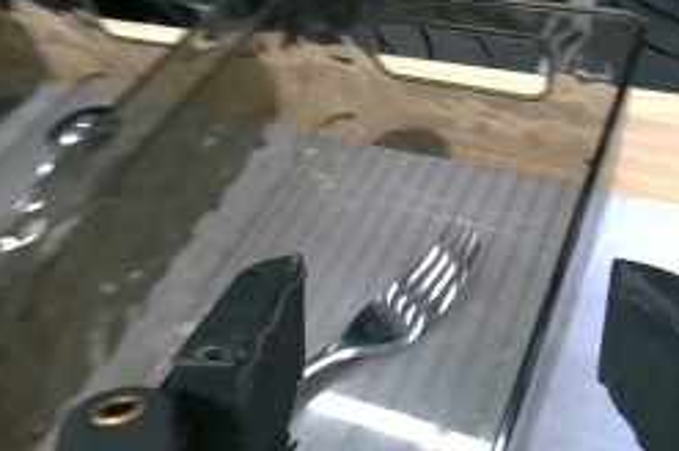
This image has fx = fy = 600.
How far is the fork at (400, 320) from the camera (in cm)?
24.8
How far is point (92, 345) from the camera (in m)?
0.219
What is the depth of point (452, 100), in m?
0.275
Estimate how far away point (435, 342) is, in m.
0.228
